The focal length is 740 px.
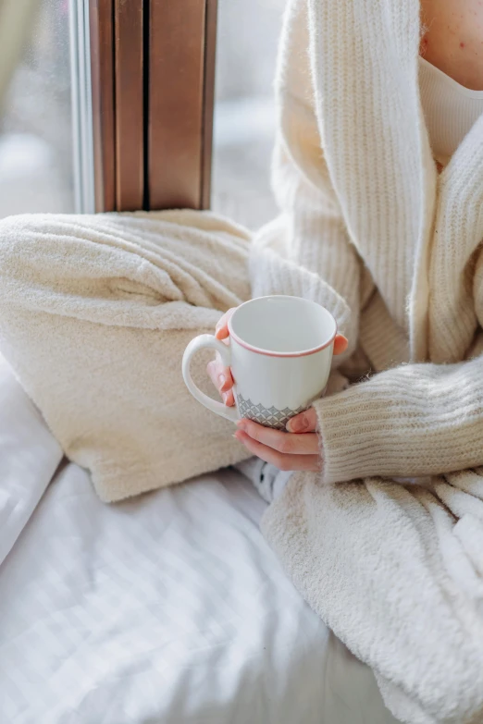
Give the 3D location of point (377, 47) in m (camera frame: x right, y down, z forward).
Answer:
(0.15, -0.34, 0.80)

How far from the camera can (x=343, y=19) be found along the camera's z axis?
0.79 meters

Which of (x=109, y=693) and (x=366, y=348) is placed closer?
(x=109, y=693)

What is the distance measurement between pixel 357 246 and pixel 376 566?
0.38 metres

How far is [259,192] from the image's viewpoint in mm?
1266

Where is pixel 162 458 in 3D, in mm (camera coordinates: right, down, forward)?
(-95, 115, 881)

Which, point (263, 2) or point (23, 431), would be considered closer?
point (23, 431)

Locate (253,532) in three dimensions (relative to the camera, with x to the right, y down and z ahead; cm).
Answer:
(1, 19, 82)

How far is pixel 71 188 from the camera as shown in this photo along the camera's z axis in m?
0.99

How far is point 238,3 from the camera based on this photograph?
3.23 feet

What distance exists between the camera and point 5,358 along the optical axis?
862 millimetres

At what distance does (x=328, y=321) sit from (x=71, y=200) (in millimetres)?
474

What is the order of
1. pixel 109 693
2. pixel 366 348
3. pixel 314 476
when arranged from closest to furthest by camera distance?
pixel 109 693
pixel 314 476
pixel 366 348

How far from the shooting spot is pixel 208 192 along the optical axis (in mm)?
1042

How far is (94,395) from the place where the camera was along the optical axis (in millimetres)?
855

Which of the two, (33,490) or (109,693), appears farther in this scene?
(33,490)

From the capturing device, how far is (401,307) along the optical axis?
0.90 m

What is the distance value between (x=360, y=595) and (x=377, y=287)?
40 cm

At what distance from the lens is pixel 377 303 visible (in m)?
0.95

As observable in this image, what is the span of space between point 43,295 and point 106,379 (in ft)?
0.39

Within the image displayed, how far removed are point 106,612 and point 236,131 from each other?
0.77m

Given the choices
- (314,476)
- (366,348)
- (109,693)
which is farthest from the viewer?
(366,348)

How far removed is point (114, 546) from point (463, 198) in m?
0.52
